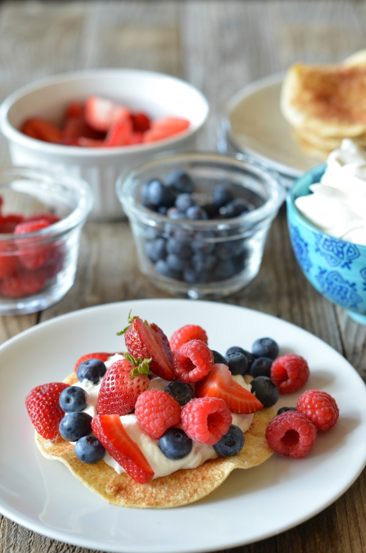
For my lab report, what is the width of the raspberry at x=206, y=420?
About 2 centimetres
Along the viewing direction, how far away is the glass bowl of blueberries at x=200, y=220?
About 65 centimetres
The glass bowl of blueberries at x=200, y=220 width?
About 9 centimetres
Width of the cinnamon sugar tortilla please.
About 11 centimetres
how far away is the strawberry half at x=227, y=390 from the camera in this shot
About 51 centimetres
